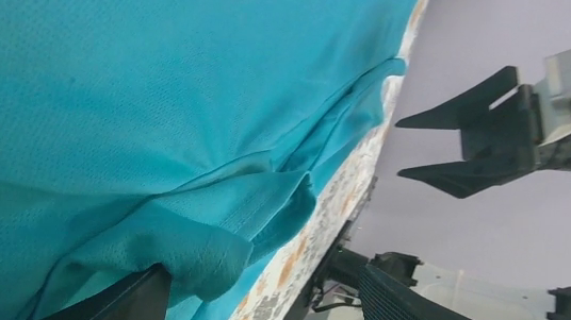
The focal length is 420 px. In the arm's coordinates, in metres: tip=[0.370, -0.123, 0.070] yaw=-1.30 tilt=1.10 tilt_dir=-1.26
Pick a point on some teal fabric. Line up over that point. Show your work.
Teal fabric: pixel (136, 115)
Spot straight below the gripper: (242, 263)
Error right in the image ≈ 0.010 m, ignoring height (the point only appears left of the landing spot because of the viewpoint)
Error up in the image ≈ 0.044 m
Image right, in the arm's axes = (cos(yaw), sin(yaw)) = (cos(-1.30), sin(-1.30)) = (0.267, -0.964)
Image up, in the arm's axes = (-sin(yaw), cos(yaw)) = (0.964, 0.267)
Move = error right × image right + error up × image up = 0.010 × (0.267, -0.964) + 0.044 × (0.964, 0.267) = (0.045, 0.002) m
New position = tip + move = (0.370, -0.123) + (0.045, 0.002) = (0.415, -0.121) m
Length of the move = √(0.045² + 0.002²) = 0.045 m
Lined up to begin with (within 0.02 m)? 0.045 ≥ 0.02, so no
